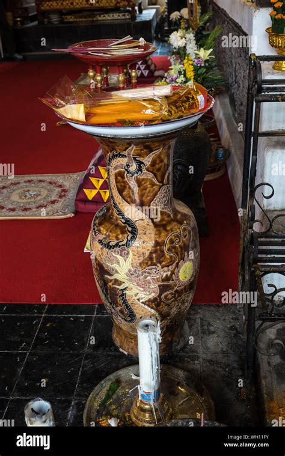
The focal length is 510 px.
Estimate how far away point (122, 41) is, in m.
2.10
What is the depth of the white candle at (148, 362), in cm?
142.8
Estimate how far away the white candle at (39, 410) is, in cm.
117.9
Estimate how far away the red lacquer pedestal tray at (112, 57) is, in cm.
195.8
